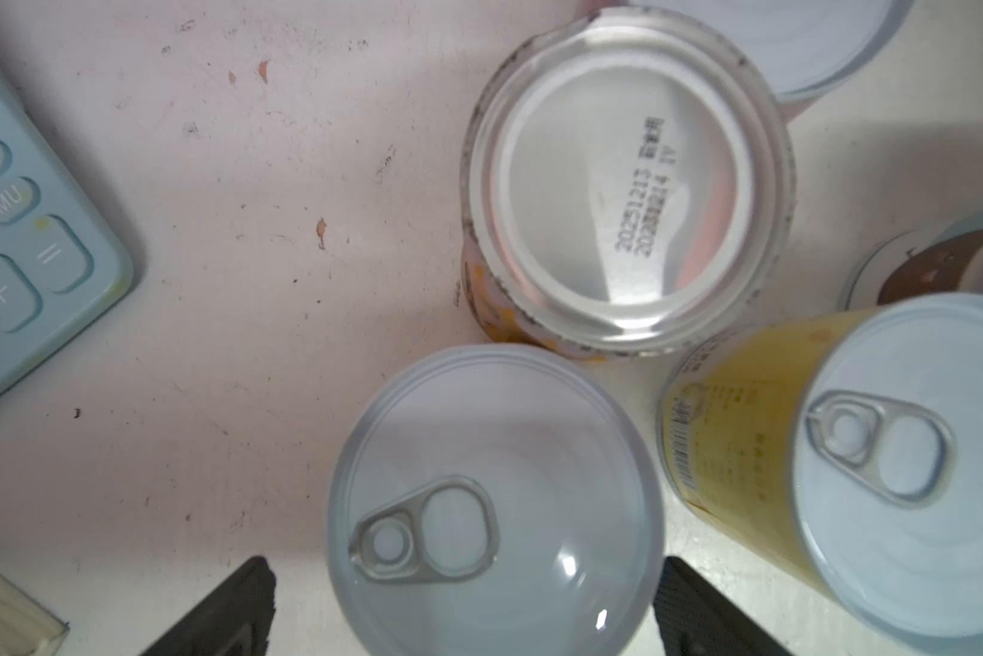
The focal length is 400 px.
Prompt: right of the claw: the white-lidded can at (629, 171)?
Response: Yes.

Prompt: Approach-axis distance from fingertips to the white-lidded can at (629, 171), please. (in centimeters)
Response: 2.6 cm.

